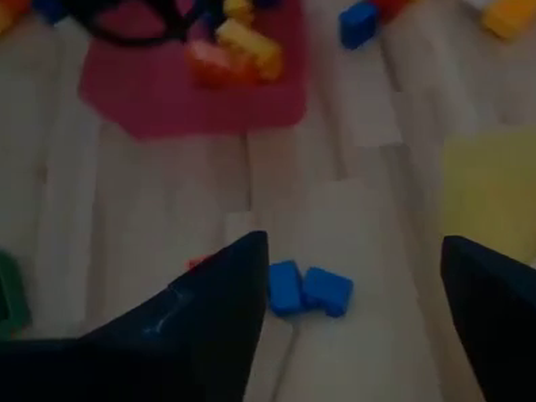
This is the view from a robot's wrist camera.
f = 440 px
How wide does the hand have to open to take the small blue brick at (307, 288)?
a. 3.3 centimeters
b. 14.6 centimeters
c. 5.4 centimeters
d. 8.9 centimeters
a.
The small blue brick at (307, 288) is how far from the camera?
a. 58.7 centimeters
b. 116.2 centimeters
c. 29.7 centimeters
c.
